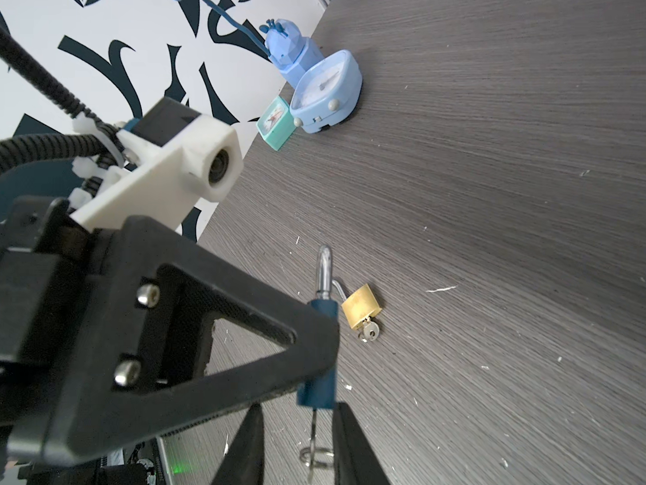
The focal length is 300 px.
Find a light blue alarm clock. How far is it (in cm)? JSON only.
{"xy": [325, 96], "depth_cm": 37.0}
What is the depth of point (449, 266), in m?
0.252
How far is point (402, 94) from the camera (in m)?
0.354
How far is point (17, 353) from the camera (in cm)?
7.3
